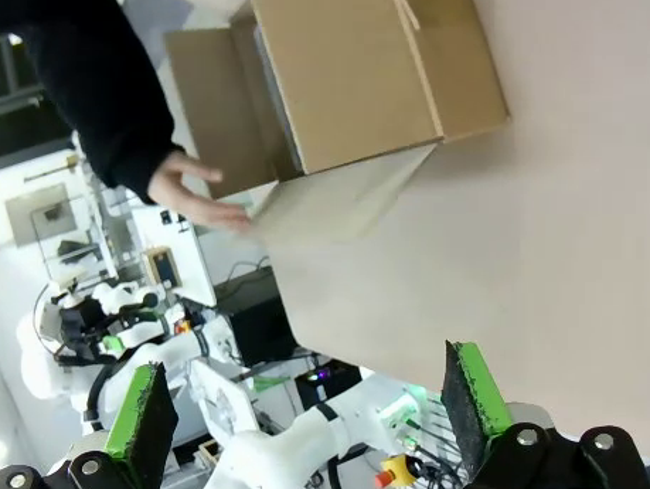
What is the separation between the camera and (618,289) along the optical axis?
0.431 m

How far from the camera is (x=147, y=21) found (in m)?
3.763

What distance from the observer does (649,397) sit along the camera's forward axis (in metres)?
0.423

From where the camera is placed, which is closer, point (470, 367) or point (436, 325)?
point (470, 367)

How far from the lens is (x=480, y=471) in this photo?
0.289ft

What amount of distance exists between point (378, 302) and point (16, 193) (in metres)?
5.164

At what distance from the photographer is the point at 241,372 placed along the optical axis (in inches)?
87.43

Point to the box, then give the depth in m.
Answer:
(363, 31), 0.440 m

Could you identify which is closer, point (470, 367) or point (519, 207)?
point (470, 367)

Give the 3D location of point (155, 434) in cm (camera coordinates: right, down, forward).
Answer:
(-4.5, 5.1, 12.7)

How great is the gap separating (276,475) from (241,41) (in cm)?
72.5

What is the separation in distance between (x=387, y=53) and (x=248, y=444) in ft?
2.454

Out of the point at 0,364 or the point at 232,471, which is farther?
the point at 0,364

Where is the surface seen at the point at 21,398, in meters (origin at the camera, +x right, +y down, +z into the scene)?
(-3.181, 1.645, 4.622)

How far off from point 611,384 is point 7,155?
5.732 meters

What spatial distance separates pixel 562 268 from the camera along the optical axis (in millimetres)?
484

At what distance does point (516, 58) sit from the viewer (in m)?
0.453

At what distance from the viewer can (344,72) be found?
441 mm
